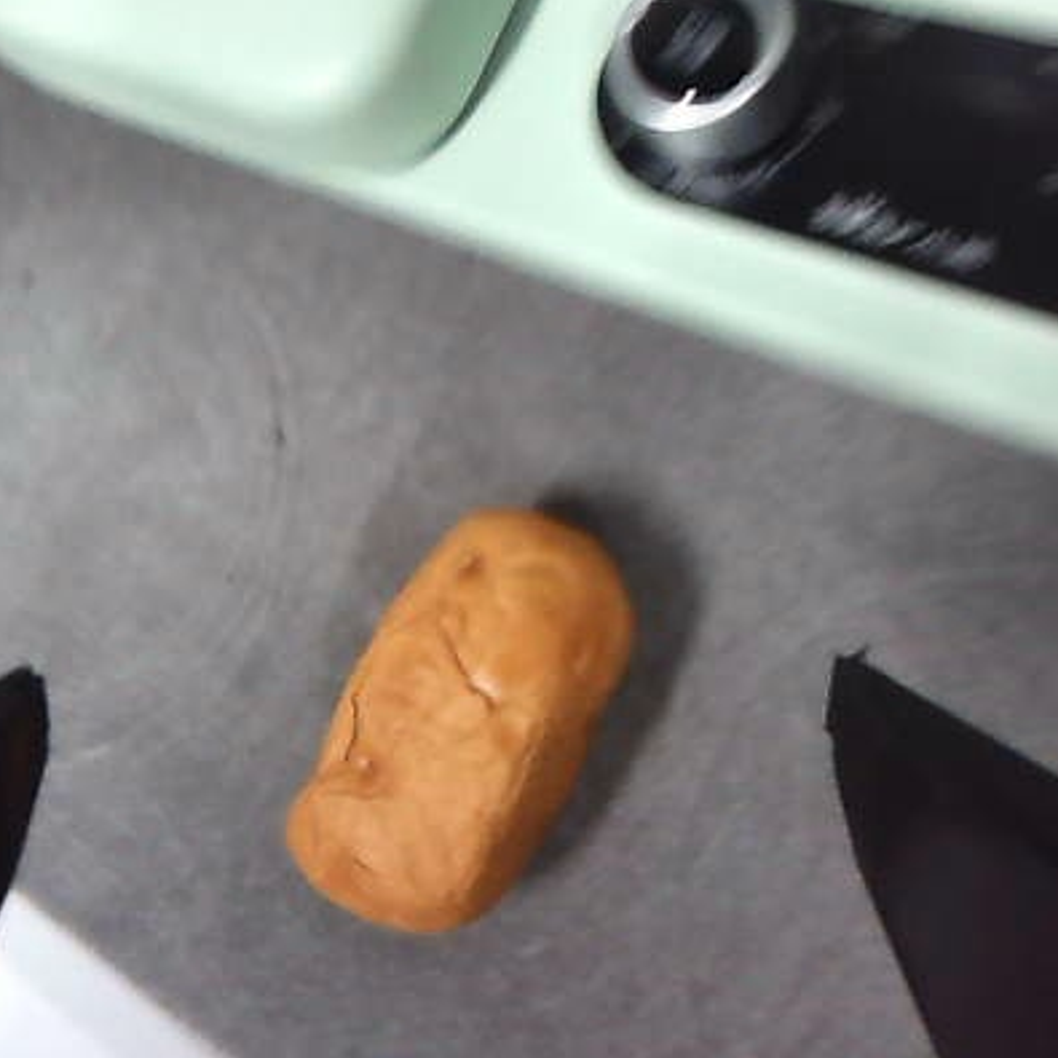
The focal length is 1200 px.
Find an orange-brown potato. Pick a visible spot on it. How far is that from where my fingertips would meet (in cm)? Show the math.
Where the fingertips would meet: at (446, 703), depth ≈ 12.3 cm
Orange-brown potato: at (488, 670), depth ≈ 24.5 cm
Forward = object depth − fingertip depth = 24.5 − 12.3 = 12.2 cm
Right of the fingertips ≈ 1.0 cm
Down from the fingertips ≈ 2.3 cm
Straight-line distance = √(forward² + right² + down²) = √(12.2² + 1.0² + 2.3²) = 12.5 cm
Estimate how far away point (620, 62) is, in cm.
23.0
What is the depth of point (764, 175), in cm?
23.1
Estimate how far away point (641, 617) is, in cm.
28.1
